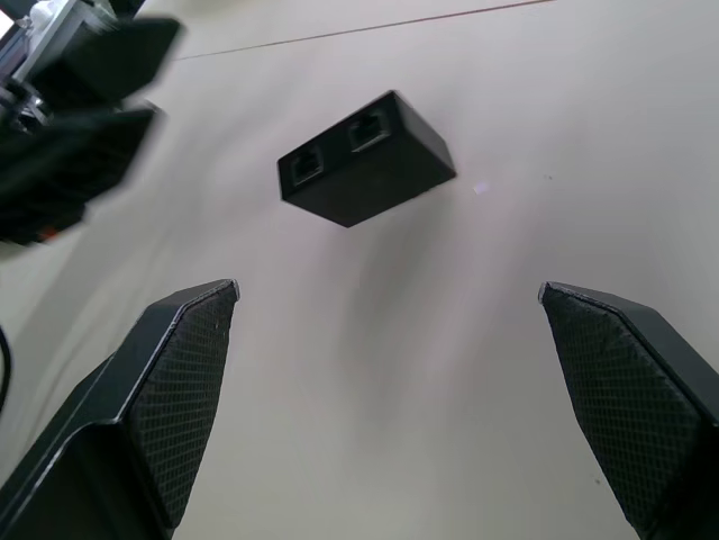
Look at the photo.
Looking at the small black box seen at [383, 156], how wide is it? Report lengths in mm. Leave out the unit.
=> 60
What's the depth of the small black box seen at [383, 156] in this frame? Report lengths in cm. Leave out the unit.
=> 15
